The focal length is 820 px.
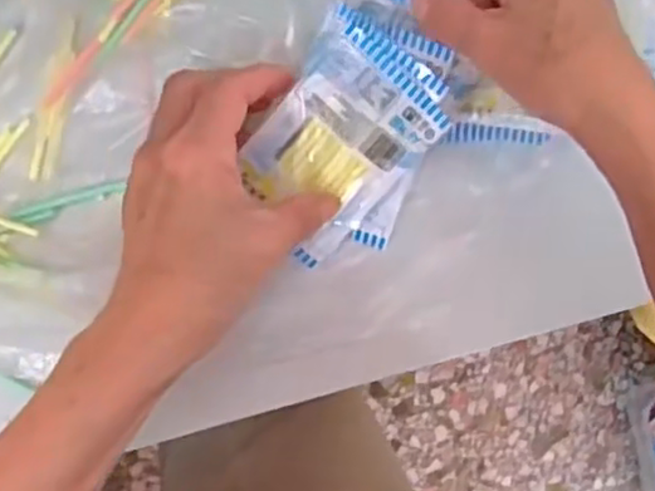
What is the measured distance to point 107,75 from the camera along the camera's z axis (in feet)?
1.390

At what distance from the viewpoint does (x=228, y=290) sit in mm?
354

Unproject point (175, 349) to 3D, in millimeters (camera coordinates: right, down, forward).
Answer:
(-60, 43, 339)

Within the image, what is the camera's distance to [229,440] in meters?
0.539

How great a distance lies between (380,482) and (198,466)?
12.4cm

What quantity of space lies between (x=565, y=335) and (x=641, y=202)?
830 millimetres

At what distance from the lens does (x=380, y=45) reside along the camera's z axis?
0.395m

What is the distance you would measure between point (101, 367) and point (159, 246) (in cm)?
5.4

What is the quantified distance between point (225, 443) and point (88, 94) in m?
0.237

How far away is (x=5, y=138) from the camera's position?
1.428 ft

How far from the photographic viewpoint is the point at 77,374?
330 mm

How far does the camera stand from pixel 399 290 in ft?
1.240

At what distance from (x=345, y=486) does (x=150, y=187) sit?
247 mm

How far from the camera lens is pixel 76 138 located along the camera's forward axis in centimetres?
42.8

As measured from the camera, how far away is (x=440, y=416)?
1.087 m

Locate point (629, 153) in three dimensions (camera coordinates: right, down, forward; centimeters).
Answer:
(12.0, -3.6, 31.8)

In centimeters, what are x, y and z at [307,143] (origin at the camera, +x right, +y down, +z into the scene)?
(-0.8, -4.7, 40.9)
